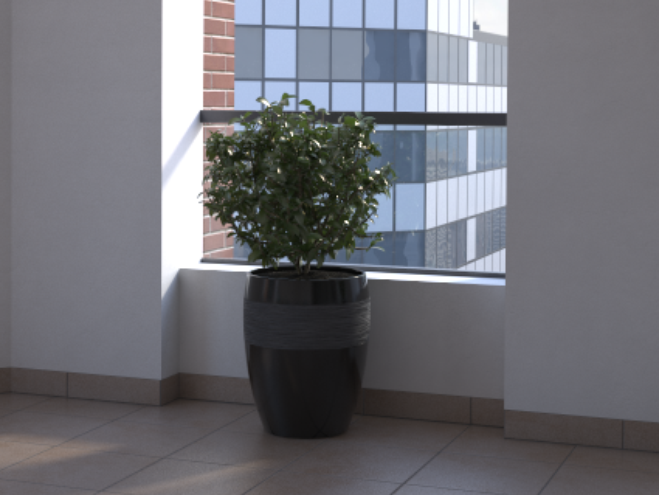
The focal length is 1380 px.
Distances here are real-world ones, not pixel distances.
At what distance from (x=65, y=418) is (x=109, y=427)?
0.73 feet

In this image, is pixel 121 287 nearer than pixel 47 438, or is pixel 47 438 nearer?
pixel 47 438

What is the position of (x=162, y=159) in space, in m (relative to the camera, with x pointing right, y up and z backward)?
(-0.62, 0.33, -5.09)

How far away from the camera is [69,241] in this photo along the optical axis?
526 centimetres

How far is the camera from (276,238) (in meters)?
4.61

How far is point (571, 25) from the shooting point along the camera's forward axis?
4516mm

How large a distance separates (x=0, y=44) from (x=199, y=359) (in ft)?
4.69

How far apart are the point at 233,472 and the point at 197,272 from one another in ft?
3.75

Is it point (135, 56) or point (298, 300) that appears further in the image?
point (135, 56)

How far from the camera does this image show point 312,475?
4.26 metres

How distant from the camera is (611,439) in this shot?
4611mm

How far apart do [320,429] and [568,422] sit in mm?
830

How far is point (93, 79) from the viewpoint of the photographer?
16.9ft

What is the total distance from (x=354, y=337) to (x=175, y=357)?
91 cm

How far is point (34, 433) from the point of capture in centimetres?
476

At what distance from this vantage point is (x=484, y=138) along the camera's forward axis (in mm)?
5007

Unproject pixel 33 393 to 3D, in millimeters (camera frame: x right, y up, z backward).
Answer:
(-1144, -559, -5374)

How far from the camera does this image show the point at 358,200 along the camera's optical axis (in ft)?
15.3

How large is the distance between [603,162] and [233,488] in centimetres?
159

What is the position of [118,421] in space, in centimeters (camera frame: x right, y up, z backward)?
(-75, -61, -495)

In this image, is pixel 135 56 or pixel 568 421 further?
pixel 135 56
